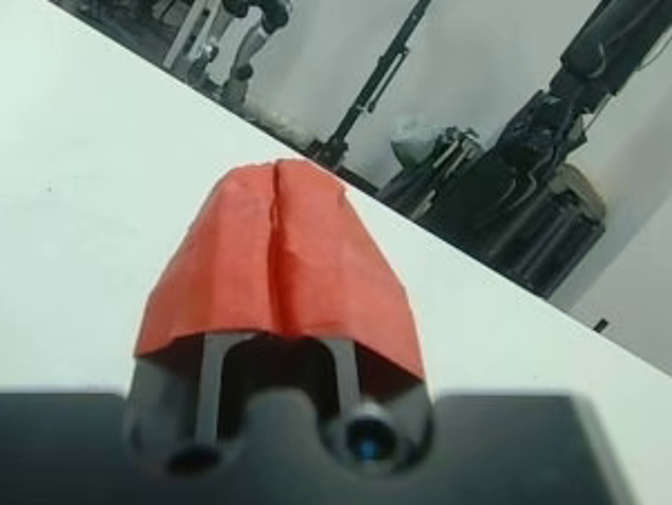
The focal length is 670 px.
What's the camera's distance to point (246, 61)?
293.3 cm
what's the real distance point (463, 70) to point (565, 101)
127.3 cm
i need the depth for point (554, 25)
303.2 cm
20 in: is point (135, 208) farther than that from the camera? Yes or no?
No
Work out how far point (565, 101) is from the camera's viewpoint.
192.1 cm
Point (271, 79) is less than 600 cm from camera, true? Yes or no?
Yes
